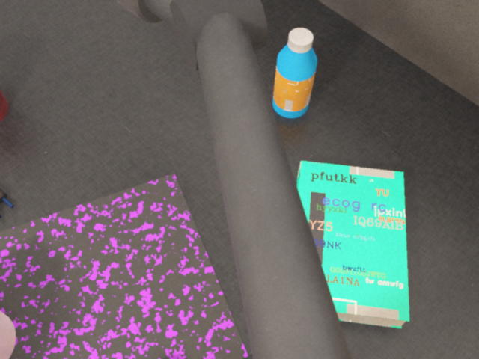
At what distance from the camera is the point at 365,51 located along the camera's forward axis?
31.66 inches

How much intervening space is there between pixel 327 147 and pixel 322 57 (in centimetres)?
16.7

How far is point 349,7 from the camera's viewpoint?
0.82m

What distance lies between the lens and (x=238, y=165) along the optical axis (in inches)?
12.07

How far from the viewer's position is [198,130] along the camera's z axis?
724 millimetres

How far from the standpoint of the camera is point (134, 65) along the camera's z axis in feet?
2.57

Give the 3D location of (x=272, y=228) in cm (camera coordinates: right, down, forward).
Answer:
(1.7, 2.6, 27.2)

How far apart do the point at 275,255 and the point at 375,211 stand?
396 millimetres

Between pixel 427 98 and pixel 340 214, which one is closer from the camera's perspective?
pixel 340 214

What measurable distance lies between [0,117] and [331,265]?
495mm

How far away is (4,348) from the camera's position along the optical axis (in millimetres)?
549

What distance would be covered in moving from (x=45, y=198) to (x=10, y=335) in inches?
7.06

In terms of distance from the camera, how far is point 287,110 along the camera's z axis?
723mm

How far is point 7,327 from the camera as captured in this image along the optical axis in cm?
55.5

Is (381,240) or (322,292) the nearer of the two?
(322,292)

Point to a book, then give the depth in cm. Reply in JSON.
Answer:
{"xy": [359, 239], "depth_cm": 60.9}

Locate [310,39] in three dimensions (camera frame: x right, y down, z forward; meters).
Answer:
(0.088, -0.172, 0.635)

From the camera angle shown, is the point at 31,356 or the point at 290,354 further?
the point at 31,356
